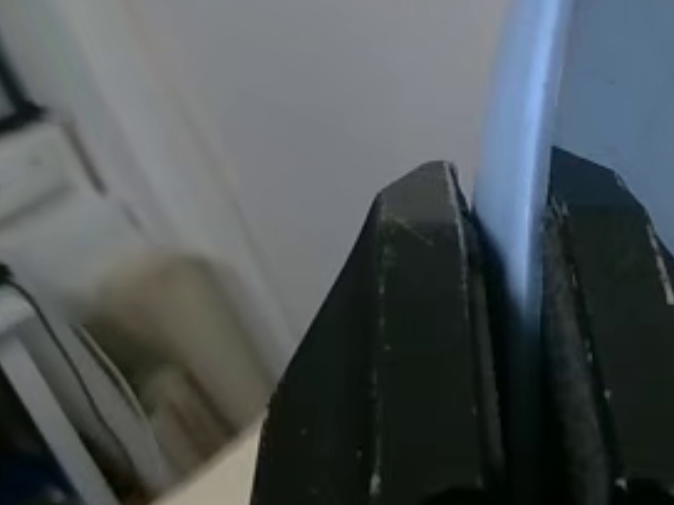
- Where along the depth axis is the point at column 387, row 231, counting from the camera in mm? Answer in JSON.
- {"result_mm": 74}
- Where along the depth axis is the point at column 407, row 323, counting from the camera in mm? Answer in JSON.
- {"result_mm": 68}
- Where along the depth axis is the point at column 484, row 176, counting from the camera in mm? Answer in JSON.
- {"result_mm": 79}
